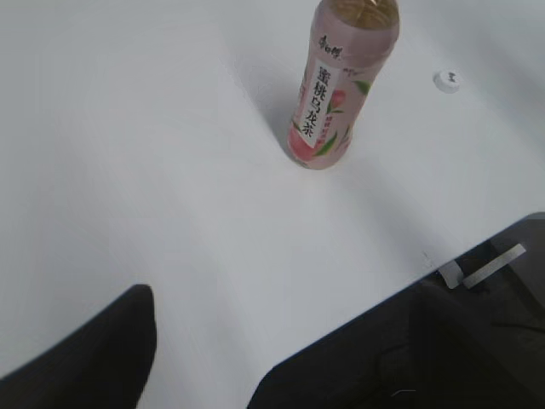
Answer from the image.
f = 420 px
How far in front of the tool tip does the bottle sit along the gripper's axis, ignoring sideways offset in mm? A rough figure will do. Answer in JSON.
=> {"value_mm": 233}
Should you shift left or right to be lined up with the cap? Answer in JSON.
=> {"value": "right"}
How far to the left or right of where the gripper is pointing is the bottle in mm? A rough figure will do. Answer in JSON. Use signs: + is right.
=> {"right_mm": 45}
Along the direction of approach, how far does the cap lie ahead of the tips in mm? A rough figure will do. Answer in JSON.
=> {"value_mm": 400}
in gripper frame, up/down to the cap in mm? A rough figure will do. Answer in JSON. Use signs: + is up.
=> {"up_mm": 20}
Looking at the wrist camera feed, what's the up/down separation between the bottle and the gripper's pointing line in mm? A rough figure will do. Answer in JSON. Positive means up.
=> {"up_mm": 29}
